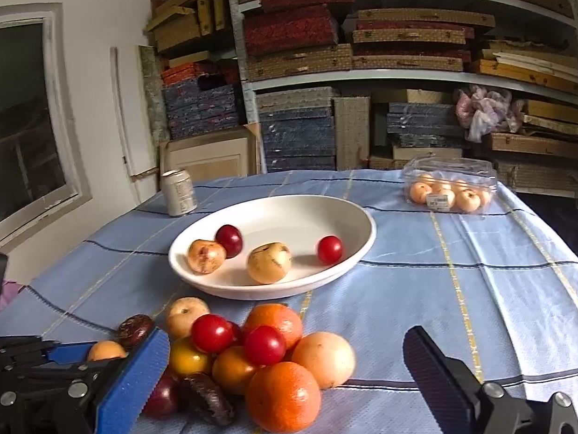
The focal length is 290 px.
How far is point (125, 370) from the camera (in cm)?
7.6
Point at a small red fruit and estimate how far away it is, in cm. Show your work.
Pixel: (265, 347)
Opposite edges: (243, 345), (285, 345)
Apparent size = 285 - 243 = 42 px
True size ~ 2.8 cm
Depth = focal length * true size / apparent size = 290 * 2.8 / 42 = 19.3 cm
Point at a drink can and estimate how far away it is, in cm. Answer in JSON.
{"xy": [177, 187], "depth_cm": 53.4}
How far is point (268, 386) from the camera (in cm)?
15.6
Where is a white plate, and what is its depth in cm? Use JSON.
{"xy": [295, 221], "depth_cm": 43.8}
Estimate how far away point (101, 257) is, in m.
0.435
